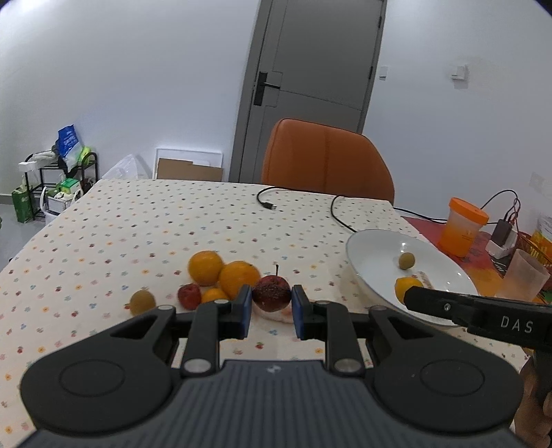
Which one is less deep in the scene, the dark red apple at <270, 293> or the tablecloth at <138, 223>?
The dark red apple.
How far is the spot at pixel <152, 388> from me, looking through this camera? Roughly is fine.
~5 cm.
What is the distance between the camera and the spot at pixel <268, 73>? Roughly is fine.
~145 cm.
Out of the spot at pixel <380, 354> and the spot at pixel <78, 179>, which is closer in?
The spot at pixel <380, 354>.
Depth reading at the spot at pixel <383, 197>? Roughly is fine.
~79 cm.
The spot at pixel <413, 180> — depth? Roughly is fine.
~121 cm.
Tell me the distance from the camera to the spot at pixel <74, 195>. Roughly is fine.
~122 cm.
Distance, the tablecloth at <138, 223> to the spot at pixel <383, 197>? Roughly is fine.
~73 cm.
